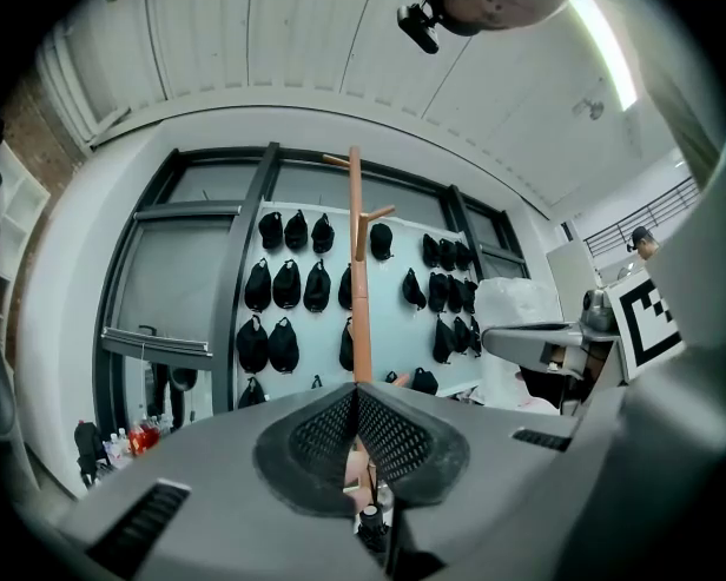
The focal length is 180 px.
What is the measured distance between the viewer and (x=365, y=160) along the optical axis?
4.338 ft

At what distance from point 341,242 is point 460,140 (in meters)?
1.586

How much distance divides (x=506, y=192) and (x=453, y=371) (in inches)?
79.37

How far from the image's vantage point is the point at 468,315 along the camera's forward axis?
3.943ft

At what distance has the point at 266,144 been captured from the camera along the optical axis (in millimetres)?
1073

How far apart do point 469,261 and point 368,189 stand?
1022 mm

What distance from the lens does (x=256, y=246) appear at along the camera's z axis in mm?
905

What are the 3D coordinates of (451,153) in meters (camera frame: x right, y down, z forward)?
(0.804, -1.237, 1.286)

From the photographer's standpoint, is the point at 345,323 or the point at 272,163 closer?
the point at 345,323

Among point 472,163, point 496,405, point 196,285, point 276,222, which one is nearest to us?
point 496,405

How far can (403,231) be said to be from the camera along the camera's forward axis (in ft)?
4.104

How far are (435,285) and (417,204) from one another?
2.833ft

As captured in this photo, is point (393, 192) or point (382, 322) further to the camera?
point (393, 192)

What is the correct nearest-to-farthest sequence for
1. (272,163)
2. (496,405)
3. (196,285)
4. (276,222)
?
(496,405)
(196,285)
(276,222)
(272,163)

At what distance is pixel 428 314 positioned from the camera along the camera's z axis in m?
1.102

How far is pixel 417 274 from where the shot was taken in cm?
117.1

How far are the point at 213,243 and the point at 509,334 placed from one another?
1.194m

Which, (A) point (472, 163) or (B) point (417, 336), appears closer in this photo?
(B) point (417, 336)

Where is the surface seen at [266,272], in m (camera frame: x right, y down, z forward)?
(-0.489, -0.092, 0.839)

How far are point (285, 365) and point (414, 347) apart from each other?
2.336ft

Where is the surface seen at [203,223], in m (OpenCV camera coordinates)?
(-0.937, -0.402, 0.800)

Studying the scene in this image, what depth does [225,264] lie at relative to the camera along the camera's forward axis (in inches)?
28.80

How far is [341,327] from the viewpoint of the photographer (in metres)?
0.923
